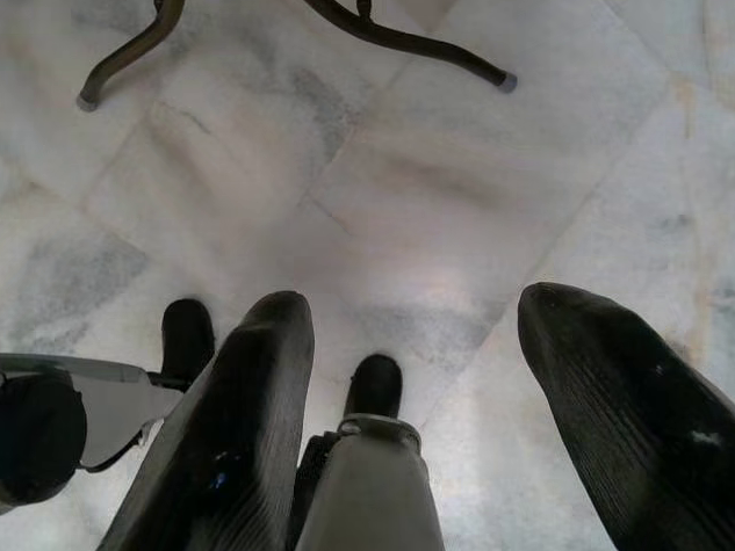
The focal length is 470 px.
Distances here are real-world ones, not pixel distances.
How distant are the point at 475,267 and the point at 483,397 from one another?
178 mm

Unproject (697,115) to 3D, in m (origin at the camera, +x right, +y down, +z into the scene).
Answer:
(0.471, -0.229, 0.666)

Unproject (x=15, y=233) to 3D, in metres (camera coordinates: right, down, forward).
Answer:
(-0.519, -0.062, 0.692)

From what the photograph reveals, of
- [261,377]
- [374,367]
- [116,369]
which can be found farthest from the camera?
[374,367]

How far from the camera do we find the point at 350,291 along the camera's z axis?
658 mm

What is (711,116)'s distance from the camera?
66.5cm

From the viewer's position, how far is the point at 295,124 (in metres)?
0.68

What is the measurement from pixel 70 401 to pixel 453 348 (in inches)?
17.72

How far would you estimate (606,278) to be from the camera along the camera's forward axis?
2.137 feet

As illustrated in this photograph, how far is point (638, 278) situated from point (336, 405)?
454mm

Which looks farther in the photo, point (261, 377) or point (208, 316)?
point (208, 316)

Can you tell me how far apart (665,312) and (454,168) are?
0.35 metres

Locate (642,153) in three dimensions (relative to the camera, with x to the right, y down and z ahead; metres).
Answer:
(0.391, -0.173, 0.662)

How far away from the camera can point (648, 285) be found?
648mm

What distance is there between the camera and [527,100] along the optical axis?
2.197 ft

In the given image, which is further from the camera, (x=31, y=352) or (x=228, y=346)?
(x=31, y=352)

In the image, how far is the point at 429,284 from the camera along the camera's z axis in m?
0.65

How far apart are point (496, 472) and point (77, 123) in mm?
786

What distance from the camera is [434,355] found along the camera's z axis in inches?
25.45

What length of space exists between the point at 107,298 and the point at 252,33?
0.44 m

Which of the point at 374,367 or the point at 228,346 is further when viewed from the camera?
the point at 374,367

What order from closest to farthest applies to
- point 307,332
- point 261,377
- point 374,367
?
1. point 261,377
2. point 307,332
3. point 374,367

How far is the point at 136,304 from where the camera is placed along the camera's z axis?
671 millimetres
